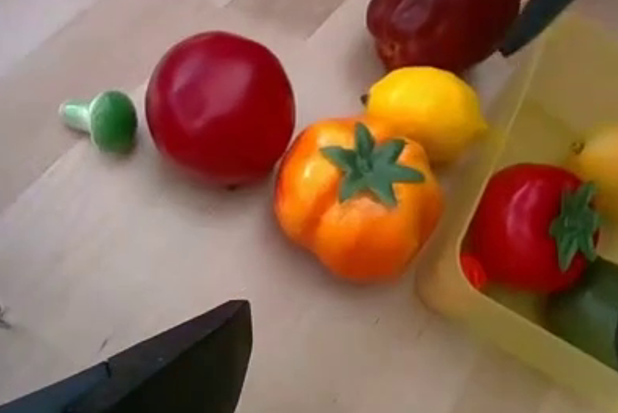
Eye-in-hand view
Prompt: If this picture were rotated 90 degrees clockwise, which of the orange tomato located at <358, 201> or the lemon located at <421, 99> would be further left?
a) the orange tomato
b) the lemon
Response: a

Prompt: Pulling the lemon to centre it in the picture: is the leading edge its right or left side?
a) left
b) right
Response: a

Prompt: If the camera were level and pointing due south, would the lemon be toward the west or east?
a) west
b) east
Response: a

